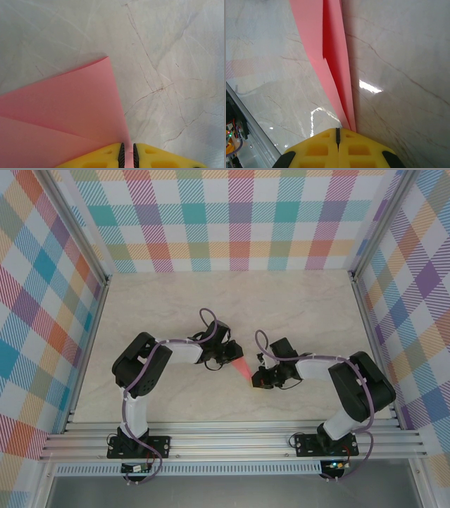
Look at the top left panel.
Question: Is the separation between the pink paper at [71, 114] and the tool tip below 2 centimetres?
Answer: No

